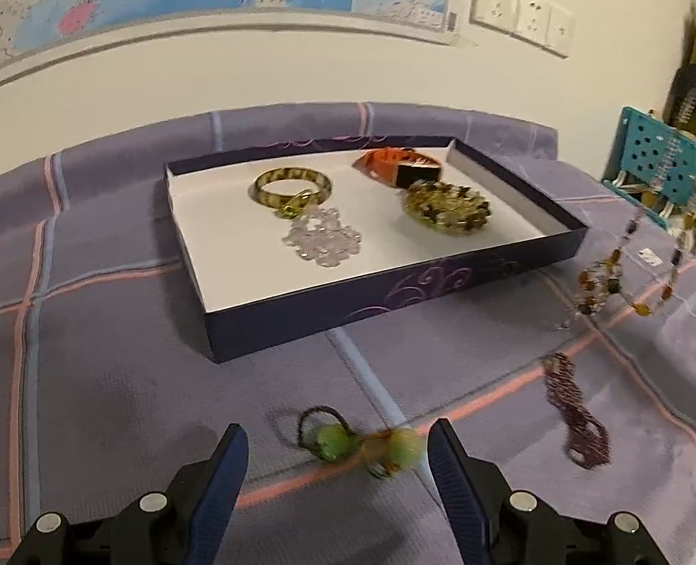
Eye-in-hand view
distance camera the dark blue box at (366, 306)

0.189 meters

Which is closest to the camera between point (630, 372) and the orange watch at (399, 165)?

point (630, 372)

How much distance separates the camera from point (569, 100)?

0.575 meters

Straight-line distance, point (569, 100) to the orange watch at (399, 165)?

0.535 meters

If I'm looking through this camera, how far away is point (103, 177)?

0.296 meters

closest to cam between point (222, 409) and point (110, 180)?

point (222, 409)

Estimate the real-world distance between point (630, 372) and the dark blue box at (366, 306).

0.181 meters

